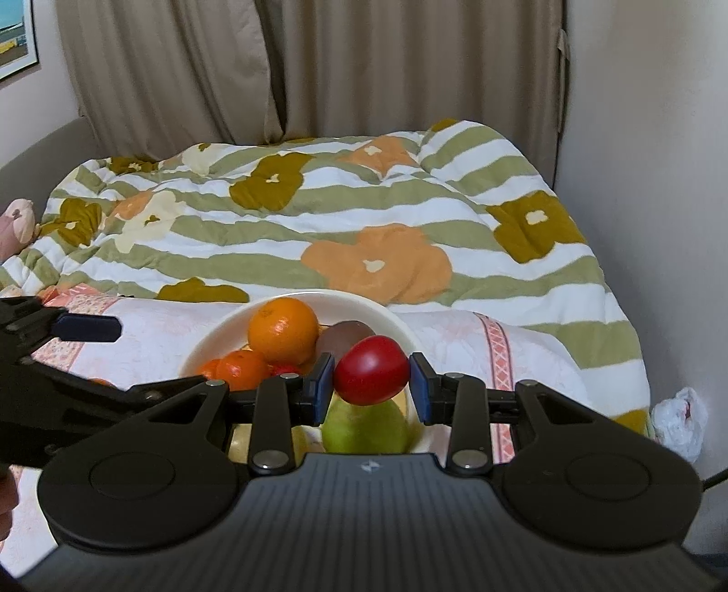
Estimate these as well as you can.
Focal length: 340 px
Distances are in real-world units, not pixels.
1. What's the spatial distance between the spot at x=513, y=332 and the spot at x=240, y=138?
around 123.7 centimeters
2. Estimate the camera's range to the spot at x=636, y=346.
around 39.9 centimeters
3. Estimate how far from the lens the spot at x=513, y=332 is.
around 28.4 centimeters
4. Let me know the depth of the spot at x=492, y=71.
around 98.5 centimeters
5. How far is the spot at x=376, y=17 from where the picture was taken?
around 89.9 centimeters
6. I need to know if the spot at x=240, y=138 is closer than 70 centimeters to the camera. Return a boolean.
false
